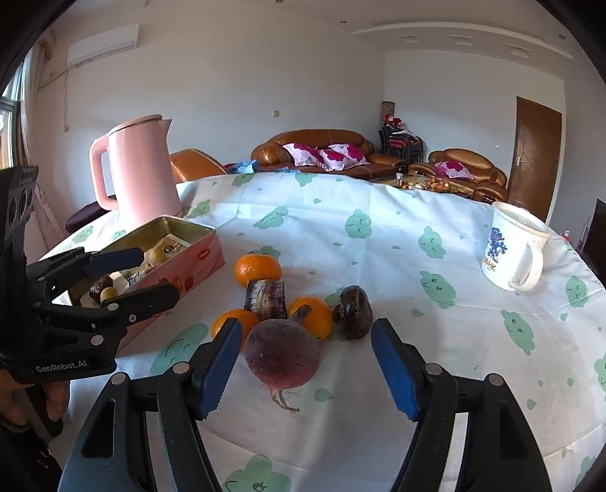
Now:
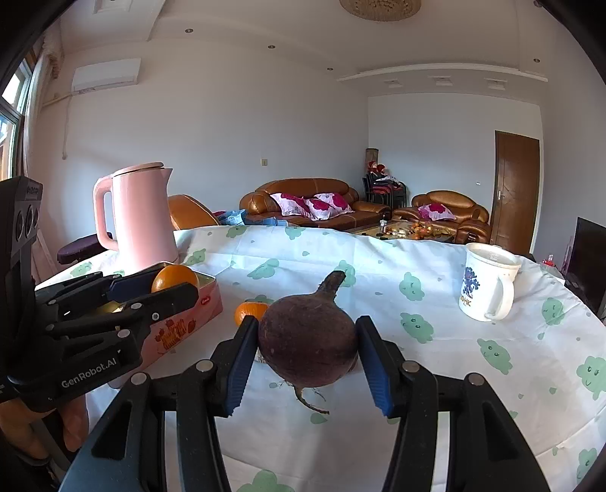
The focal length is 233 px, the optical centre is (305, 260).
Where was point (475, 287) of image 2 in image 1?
[502, 250]
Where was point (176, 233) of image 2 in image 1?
[180, 185]
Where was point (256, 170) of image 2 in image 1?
[267, 124]
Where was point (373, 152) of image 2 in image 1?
[389, 105]
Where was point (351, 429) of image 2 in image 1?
[360, 409]
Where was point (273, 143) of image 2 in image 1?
[284, 94]
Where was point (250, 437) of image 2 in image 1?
[245, 414]
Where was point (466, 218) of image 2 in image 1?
[484, 179]
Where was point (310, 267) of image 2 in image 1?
[321, 216]
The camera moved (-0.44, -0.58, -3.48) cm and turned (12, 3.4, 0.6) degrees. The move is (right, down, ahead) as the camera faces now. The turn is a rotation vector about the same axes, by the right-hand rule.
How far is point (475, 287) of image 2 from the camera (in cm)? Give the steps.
Match in image 1: (502, 250)
Lens distortion: too large to triangulate
Estimated depth ≈ 26.3 cm
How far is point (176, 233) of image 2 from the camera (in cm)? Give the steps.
Match in image 1: (180, 185)
Lens distortion: too large to triangulate
Estimated depth ≈ 54.3 cm
